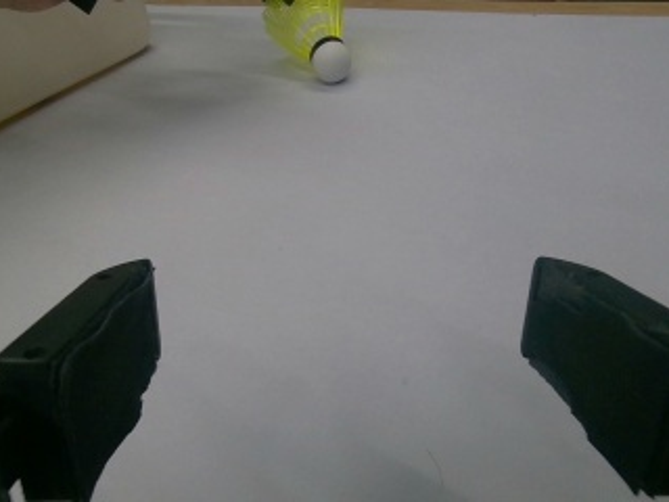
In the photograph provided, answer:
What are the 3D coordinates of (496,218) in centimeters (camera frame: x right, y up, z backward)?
(6.9, 1.4, -20.1)

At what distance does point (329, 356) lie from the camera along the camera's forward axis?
0.517ft

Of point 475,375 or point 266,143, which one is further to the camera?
point 266,143

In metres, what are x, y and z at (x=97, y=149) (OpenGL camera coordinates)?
(-0.158, 0.068, -0.291)

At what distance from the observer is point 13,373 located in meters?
0.057

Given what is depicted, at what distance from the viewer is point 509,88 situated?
0.943ft

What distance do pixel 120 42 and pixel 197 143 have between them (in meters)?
0.195

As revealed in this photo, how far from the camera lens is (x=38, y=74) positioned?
343 millimetres

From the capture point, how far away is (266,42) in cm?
40.3

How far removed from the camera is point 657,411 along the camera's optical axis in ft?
0.220

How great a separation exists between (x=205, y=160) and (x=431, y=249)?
0.485 ft

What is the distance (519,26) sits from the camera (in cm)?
36.2

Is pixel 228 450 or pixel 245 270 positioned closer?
pixel 228 450

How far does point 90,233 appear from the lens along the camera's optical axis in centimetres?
22.4

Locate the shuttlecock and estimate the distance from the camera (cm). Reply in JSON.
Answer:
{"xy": [314, 32], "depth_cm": 31.7}

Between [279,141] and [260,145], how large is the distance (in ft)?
0.038

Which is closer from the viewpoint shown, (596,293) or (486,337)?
(596,293)

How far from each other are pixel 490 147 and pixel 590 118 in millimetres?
59
